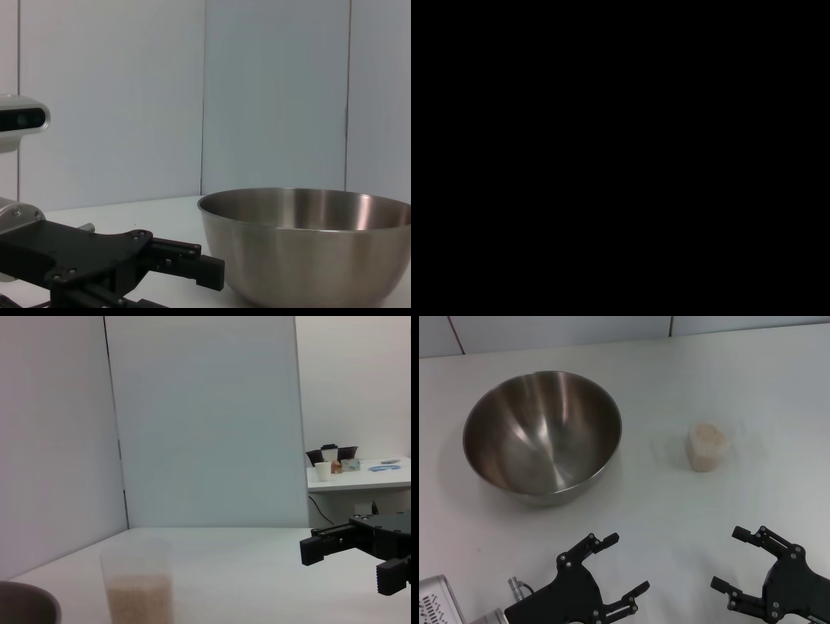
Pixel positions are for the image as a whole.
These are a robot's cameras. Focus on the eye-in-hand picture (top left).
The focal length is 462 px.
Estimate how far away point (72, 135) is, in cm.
88.6
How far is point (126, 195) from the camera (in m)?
0.963
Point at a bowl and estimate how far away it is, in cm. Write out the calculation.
Pixel: (311, 251)
Opposite edges: (209, 247), (410, 257)
Size in the image = sqrt((410 - 209)^2 + (257 - 247)^2) = 201 px
Real size: about 18.0 cm
Depth = focal length * real size / size in the image = 462 * 18.0 / 201 = 41.4 cm
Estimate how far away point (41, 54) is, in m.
0.834
